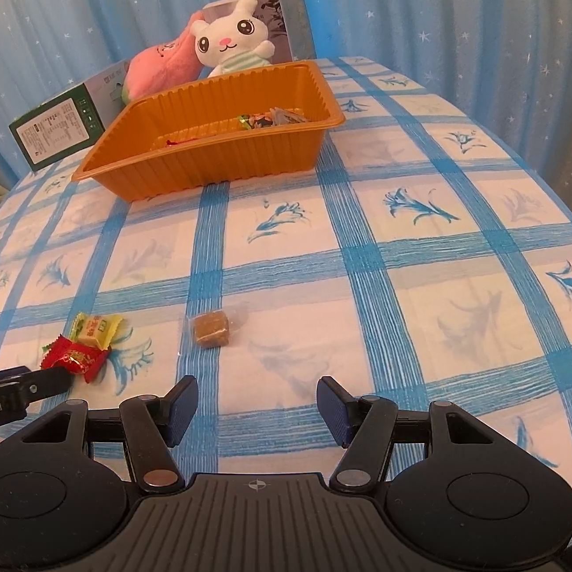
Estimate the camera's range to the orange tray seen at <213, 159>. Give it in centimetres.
Approx. 28.8 centimetres
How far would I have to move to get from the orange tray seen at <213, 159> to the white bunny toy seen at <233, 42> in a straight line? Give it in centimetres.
Approx. 28.6 centimetres
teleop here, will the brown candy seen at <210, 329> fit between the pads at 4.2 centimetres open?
Yep
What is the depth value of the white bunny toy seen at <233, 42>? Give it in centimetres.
Approx. 38.9 centimetres
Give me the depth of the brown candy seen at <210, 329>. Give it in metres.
Approx. 0.207 metres
